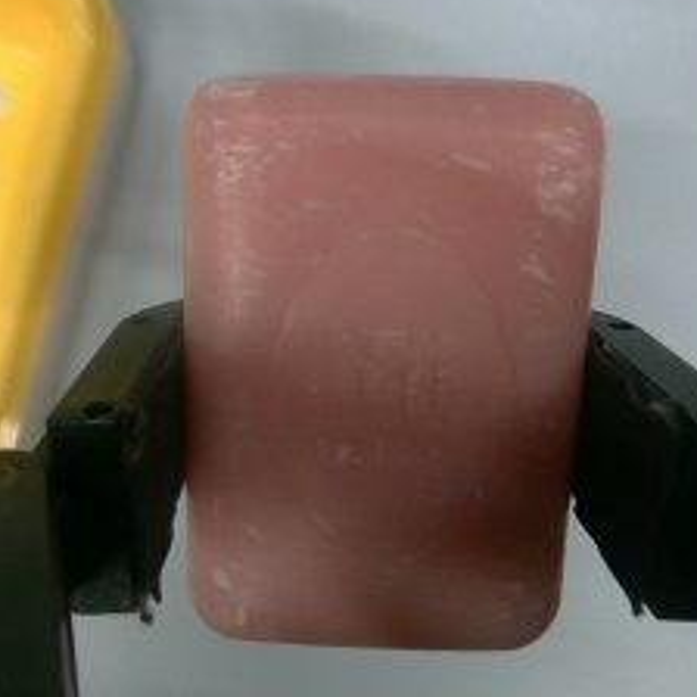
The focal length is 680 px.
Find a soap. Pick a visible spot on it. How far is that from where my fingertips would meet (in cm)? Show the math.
Where the fingertips would meet: pixel (357, 362), depth ~ 11.2 cm
Soap: pixel (393, 191), depth ~ 7.2 cm
Forward = object depth - fingertip depth = 7.2 - 11.2 = -4.0 cm
Right of the fingertips ~ 0.1 cm
Down from the fingertips ~ -2.0 cm
Straight-line distance = sqrt(forward**2 + right**2 + down**2) = sqrt((-4.0)**2 + 0.1**2 + (-2.0)**2) = 4.5 cm
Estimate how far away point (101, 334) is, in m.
0.169
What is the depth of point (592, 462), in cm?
7.9
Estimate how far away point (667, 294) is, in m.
0.178
